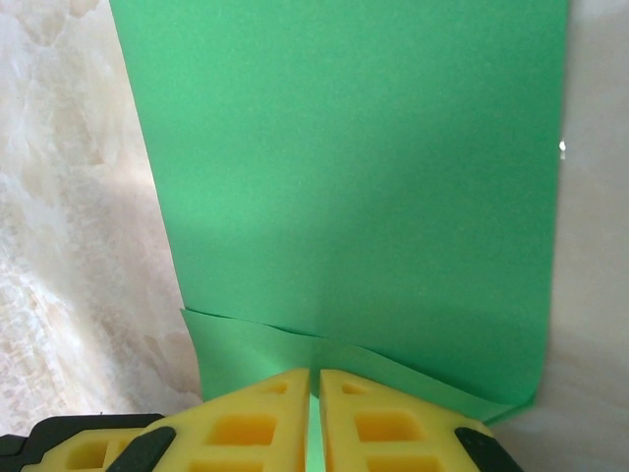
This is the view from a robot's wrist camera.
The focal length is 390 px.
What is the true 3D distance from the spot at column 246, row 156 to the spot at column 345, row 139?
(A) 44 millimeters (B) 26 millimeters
(B) 26 millimeters
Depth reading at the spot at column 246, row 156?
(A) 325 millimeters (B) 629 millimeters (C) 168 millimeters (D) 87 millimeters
(D) 87 millimeters
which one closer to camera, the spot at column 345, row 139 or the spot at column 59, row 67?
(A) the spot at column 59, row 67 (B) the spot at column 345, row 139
(B) the spot at column 345, row 139
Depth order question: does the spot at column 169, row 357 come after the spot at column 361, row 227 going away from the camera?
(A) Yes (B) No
(A) Yes
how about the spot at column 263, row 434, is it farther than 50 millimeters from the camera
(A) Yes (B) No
(A) Yes
